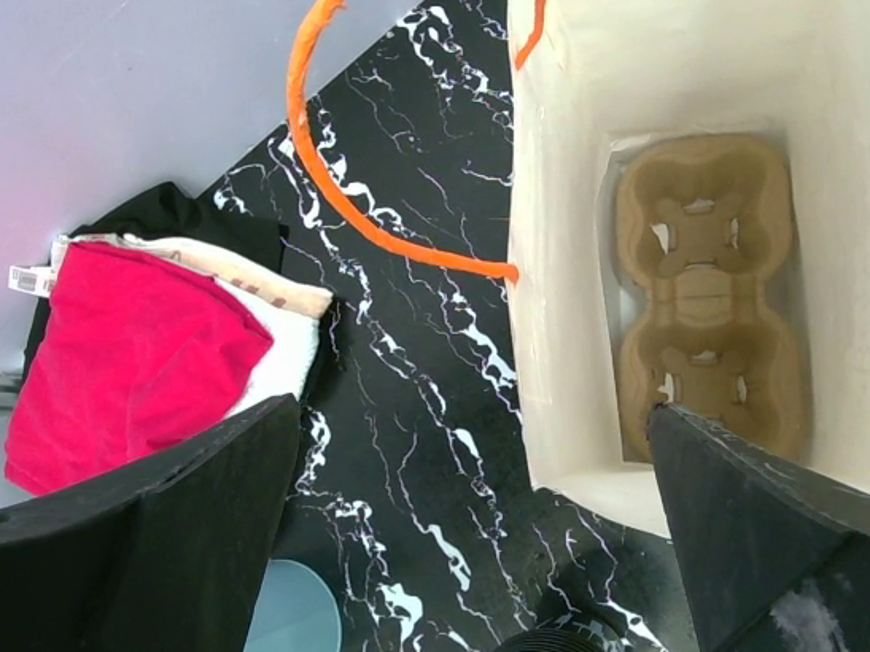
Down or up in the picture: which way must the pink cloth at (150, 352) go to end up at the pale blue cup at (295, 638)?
down
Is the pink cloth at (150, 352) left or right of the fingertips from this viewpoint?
left
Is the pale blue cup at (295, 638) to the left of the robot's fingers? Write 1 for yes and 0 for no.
1
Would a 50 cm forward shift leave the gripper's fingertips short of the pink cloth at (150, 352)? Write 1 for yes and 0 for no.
0
